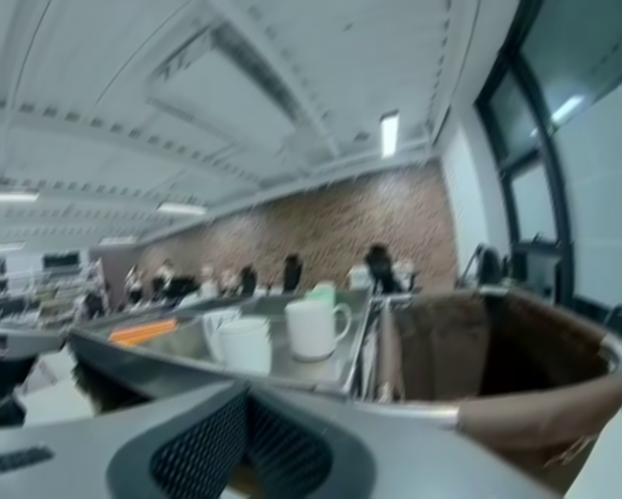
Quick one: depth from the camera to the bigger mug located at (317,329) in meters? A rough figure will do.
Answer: 0.3
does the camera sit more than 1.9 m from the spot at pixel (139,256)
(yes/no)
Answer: Yes
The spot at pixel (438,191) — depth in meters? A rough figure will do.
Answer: 3.6
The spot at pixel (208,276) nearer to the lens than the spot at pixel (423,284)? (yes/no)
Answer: No
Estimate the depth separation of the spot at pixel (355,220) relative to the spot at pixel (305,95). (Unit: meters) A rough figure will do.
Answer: 1.9
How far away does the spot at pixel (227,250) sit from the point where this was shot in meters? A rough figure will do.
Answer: 4.7
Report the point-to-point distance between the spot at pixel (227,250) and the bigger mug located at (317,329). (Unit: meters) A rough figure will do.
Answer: 4.8
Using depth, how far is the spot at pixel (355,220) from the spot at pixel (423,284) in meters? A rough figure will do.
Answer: 1.6
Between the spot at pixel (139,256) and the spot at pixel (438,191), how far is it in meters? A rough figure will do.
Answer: 6.5
